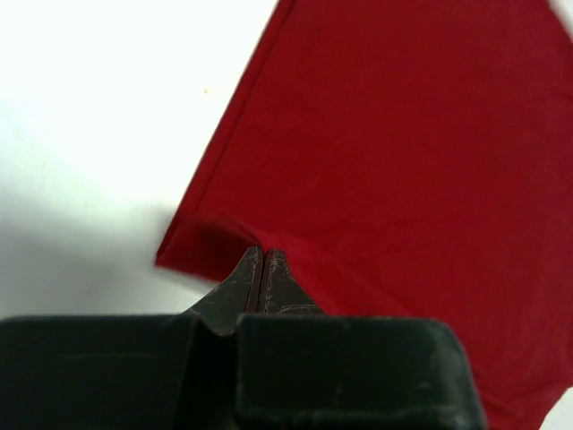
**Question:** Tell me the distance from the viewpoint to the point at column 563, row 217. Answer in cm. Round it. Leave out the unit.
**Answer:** 44

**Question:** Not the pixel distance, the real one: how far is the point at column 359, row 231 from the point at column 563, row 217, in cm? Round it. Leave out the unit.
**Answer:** 34

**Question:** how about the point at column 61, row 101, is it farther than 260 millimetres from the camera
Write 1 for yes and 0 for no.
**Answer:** 0

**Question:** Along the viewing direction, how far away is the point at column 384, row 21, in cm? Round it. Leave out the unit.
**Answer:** 27

